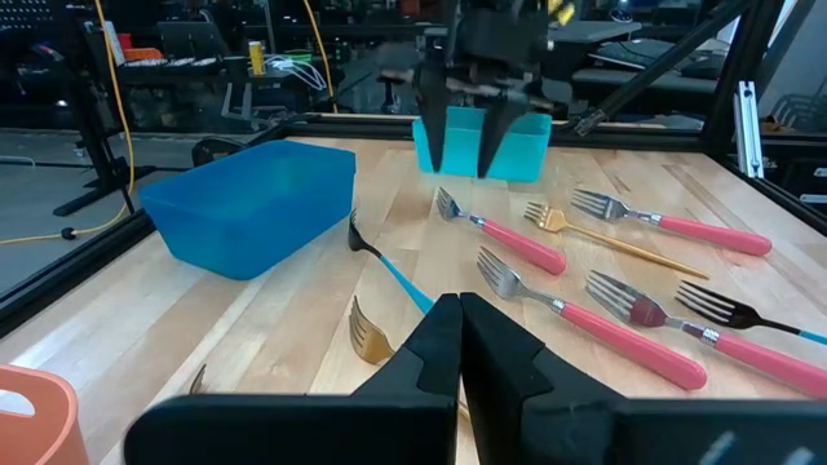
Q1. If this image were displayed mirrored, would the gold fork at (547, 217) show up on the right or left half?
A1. left

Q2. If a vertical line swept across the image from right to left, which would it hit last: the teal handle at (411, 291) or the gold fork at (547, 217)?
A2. the teal handle

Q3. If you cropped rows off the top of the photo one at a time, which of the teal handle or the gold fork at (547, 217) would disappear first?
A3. the gold fork

